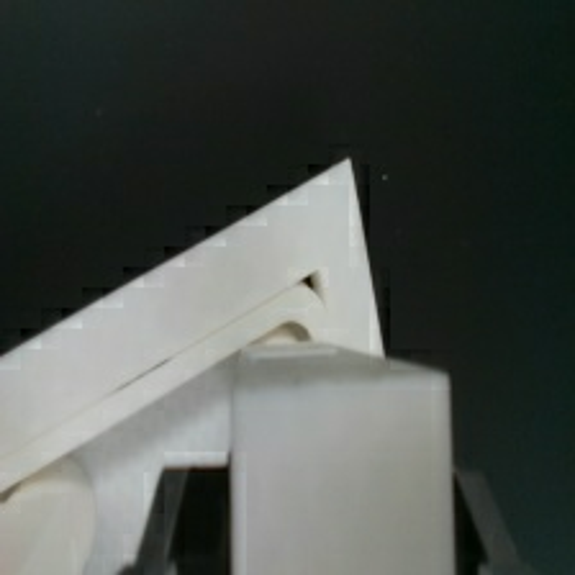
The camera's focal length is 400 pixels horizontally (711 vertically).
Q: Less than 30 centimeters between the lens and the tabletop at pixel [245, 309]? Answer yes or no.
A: Yes
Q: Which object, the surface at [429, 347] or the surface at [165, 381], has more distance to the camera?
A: The surface at [429, 347]
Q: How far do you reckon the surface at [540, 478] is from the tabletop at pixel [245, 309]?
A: 16.9 centimeters
